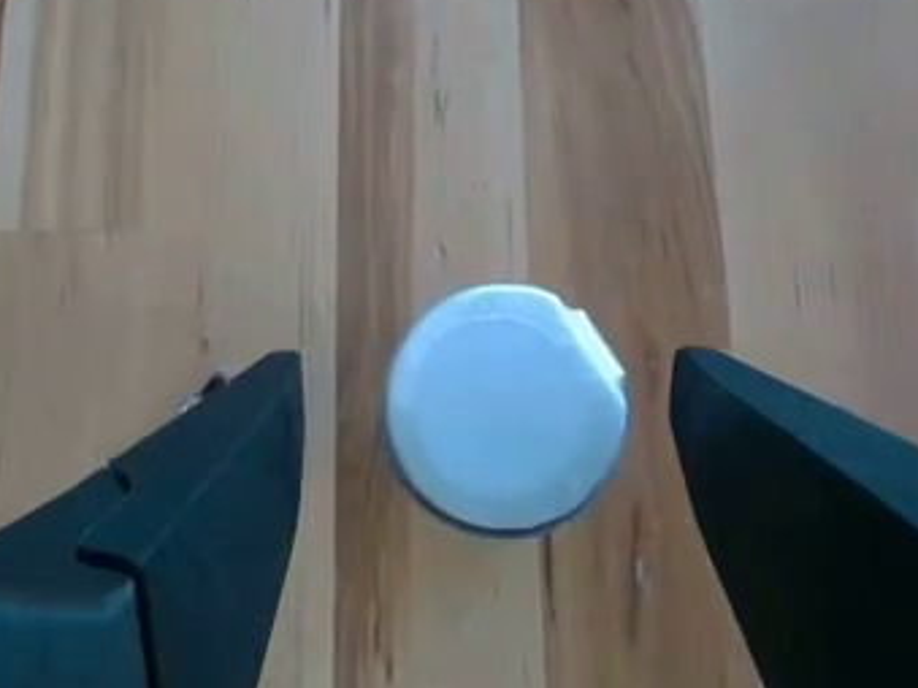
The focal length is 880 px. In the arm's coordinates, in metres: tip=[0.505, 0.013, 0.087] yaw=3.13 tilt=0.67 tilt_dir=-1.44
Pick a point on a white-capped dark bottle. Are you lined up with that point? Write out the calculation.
White-capped dark bottle: pixel (510, 410)
Going straight down, the gripper lands at: (505, 377)
Offset right in the picture ~ 0.000 m
Offset up in the picture ~ -0.006 m
Picture right, in the arm's axes = (cos(yaw), sin(yaw)) = (cos(3.13), sin(3.13)) = (-1.000, 0.012)
Picture up, in the arm's axes = (-sin(yaw), cos(yaw)) = (-0.012, -1.000)
Move = offset right * picture right + offset up * picture up = 0.000 * (-1.000, 0.012) + (-0.006) * (-0.012, -1.000) = (0.000, 0.006) m
New position = tip + move = (0.505, 0.013) + (0.000, 0.006) = (0.505, 0.019) m
Length of the move = sqrt(0.000**2 + 0.006**2) = 0.006 m
Lined up (within 0.02 m)? 0.006 < 0.02, so yes
